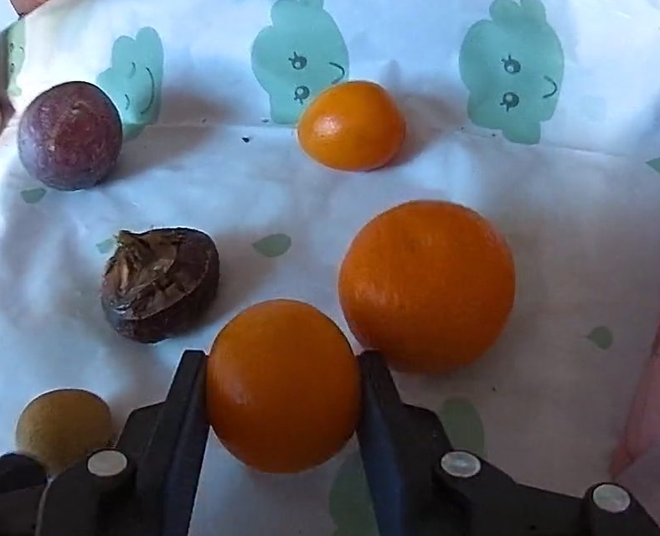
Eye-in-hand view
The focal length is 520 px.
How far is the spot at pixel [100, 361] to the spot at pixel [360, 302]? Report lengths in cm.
The distance is about 8.9 centimeters.
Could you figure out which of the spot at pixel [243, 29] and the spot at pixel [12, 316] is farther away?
The spot at pixel [243, 29], by depth.
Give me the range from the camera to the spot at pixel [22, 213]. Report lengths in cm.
20.7 centimeters.
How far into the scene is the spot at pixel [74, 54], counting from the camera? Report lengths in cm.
Depth: 24.9 centimeters.
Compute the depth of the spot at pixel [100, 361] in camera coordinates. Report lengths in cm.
Maybe 15.4 centimeters.
